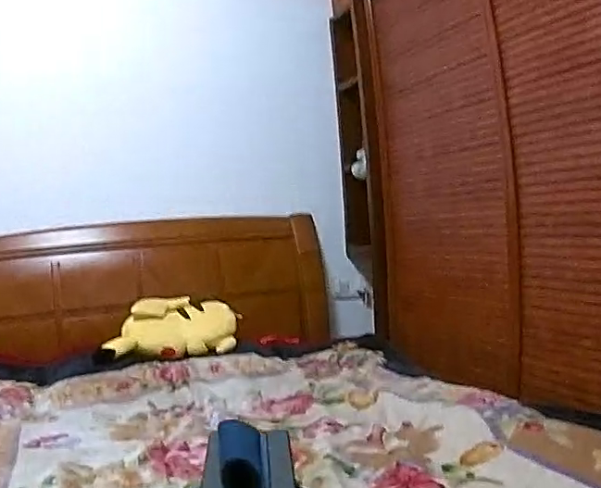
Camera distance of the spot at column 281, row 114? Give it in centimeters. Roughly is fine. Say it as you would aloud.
two hundred thirty-three centimetres
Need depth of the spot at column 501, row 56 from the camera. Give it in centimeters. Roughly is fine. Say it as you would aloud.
one hundred thirty-six centimetres
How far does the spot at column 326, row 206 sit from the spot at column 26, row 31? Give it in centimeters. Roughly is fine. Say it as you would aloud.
one hundred forty-two centimetres
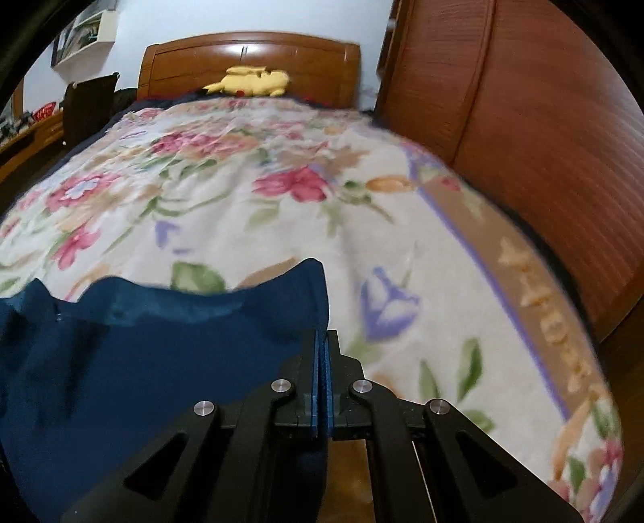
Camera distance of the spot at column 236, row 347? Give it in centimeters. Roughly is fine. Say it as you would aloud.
sixteen centimetres
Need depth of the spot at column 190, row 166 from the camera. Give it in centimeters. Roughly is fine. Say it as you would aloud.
thirty-nine centimetres
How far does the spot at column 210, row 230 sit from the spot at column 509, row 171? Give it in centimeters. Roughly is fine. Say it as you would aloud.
sixty-five centimetres
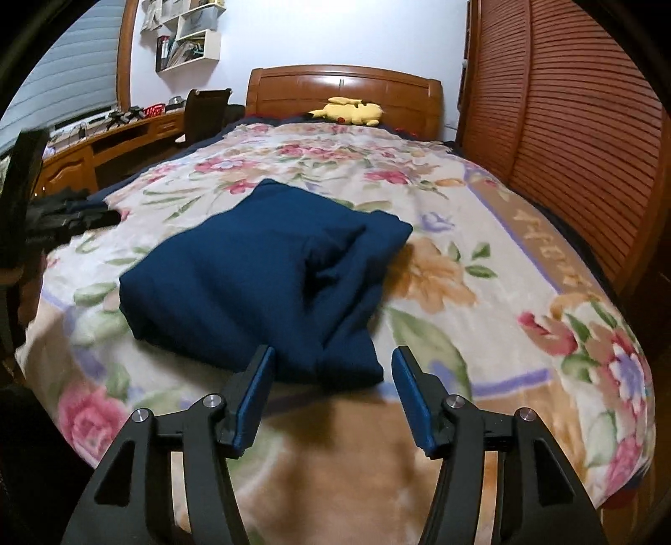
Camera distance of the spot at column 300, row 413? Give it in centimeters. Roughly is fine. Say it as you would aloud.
sixteen centimetres
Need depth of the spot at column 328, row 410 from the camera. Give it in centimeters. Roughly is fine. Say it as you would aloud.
sixteen centimetres
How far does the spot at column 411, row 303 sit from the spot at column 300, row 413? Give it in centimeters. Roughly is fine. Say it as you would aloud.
sixteen centimetres
